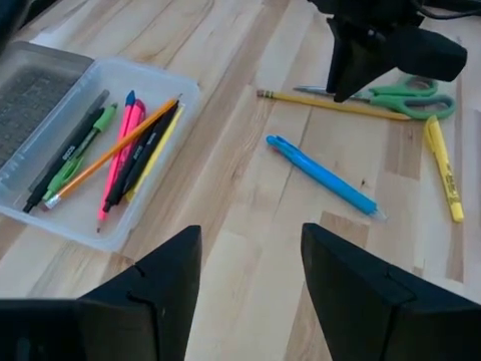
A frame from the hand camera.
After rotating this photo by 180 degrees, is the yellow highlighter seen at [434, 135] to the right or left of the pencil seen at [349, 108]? Left
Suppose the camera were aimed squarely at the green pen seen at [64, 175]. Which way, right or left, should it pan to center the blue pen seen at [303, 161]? Right
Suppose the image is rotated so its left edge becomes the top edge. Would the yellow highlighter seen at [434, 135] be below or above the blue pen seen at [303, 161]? Below
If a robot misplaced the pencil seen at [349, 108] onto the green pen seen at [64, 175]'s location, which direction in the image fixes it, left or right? Right
